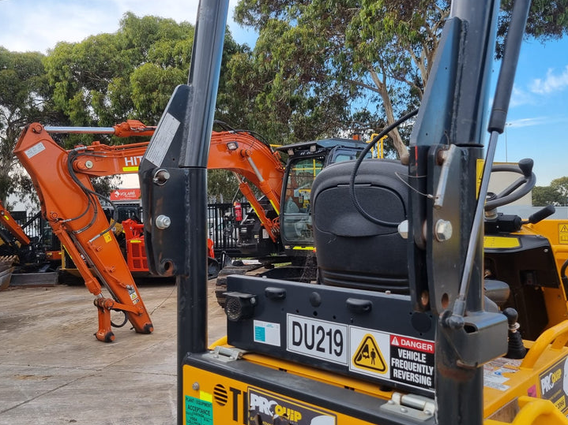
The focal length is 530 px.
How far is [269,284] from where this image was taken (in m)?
1.95

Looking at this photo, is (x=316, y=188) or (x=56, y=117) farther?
(x=56, y=117)

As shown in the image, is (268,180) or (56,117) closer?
(268,180)

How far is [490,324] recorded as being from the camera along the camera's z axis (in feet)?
3.64

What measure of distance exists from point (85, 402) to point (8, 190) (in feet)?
67.7

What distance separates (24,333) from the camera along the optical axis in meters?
8.28

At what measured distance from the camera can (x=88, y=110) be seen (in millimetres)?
19757

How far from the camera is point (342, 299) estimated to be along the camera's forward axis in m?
1.70

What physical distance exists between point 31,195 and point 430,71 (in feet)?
85.4

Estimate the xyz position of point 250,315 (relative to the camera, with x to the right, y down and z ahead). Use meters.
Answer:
(-0.13, 0.39, 1.99)

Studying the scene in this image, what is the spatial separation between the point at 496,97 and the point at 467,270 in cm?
40

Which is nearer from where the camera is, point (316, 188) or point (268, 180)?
point (316, 188)

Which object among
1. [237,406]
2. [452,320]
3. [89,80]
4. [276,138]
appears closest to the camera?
[452,320]

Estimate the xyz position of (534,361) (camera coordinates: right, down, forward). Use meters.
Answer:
(0.83, 0.49, 1.72)

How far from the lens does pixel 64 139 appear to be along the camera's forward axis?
63.6ft

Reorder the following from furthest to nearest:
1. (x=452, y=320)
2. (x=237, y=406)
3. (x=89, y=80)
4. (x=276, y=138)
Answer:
1. (x=89, y=80)
2. (x=276, y=138)
3. (x=237, y=406)
4. (x=452, y=320)

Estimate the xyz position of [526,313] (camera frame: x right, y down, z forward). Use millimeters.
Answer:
(1198, 500, 2588)

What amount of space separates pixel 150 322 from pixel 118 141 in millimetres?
11892

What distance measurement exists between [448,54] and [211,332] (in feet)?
23.2

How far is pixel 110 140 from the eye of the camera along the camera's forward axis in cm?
1836

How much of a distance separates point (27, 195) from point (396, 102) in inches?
685

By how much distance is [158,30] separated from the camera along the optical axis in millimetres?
19847

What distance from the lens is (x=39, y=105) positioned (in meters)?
22.1
